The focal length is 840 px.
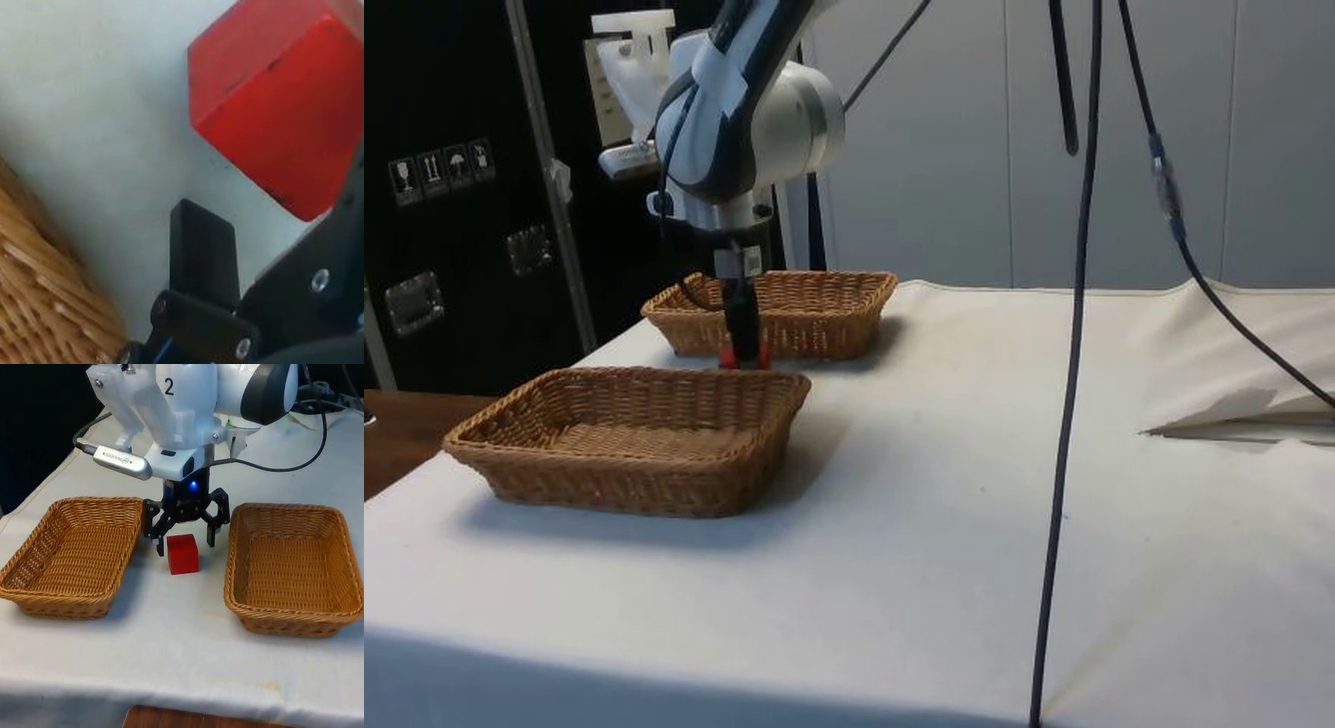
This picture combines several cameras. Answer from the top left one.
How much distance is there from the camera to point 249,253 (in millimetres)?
318

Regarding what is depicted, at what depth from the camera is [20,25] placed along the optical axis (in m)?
0.265

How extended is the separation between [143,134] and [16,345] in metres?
0.107

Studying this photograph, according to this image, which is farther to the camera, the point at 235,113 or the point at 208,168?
the point at 208,168

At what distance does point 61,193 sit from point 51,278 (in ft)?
0.216

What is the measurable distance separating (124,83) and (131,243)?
68 millimetres

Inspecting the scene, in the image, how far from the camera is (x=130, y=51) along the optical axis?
0.886ft

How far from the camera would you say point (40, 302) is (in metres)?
0.245

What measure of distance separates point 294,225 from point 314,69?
0.106 m

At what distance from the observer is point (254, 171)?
0.772 ft

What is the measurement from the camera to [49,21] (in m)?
0.264

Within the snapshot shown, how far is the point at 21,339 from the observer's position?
33.1cm

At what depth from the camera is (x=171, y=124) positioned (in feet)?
0.937

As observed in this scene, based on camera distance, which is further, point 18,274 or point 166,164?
point 166,164

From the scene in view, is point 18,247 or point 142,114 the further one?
point 142,114

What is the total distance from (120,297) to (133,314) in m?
0.011

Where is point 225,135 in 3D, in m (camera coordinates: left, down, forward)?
(-0.012, -0.012, 0.227)

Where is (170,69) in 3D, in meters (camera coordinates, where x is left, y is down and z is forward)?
(0.004, -0.036, 0.274)

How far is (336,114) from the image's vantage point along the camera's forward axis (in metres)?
0.224

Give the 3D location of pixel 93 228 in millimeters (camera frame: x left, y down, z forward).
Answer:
(33, 17, 311)

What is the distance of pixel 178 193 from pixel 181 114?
3.3cm
